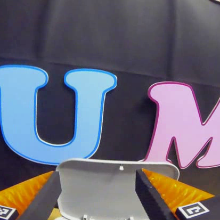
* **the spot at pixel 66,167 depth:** 0.22 m
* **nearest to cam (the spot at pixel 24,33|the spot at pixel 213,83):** The spot at pixel 24,33
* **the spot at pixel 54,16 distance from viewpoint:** 0.36 m
